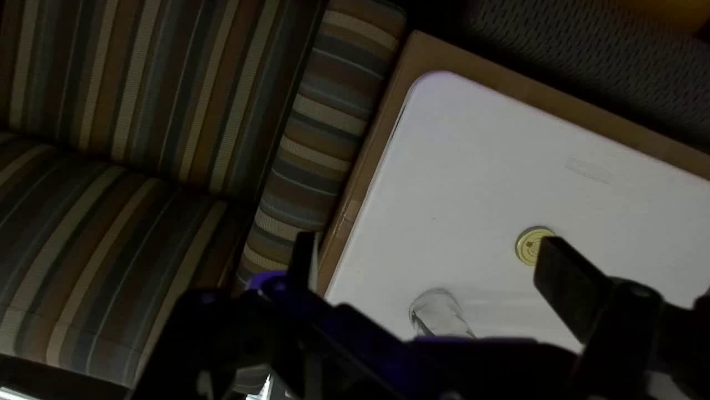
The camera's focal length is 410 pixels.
> Which is nearer to us in this shot, point column 323, row 353 or point column 659, row 22?
point column 323, row 353
> Identify whichever of point column 39, row 159 and point column 445, row 161 lies farther from the camera.
point column 39, row 159
> Estimate the distance from the camera to point column 138, row 346.
about 25.5in
> Point column 171, row 54 — depth?
about 31.6in
> What's the distance to point column 102, row 275 from the camera position?
about 26.3in
> Estimate the real-world distance between point column 138, row 346 and point column 323, row 353.
about 26.7in
